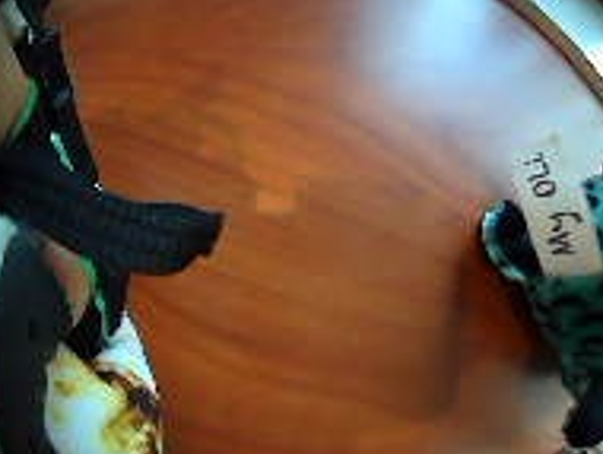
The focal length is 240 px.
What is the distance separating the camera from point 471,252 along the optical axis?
0.295 ft

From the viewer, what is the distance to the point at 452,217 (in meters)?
0.091

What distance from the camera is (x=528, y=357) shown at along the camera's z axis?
0.082 m

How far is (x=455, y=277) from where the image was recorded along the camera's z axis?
88 millimetres

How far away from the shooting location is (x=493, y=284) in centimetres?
8.8

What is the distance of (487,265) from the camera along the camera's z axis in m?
0.090

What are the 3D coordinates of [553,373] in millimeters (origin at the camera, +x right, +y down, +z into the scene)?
(157, 99, 80)

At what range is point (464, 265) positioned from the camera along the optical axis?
89 millimetres

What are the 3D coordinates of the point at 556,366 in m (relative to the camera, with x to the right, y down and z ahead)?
(0.160, 0.095, 0.081)

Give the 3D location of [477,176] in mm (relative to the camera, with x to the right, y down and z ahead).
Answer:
(84, -26, 95)

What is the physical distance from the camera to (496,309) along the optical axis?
8.6 cm

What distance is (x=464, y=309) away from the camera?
0.284ft
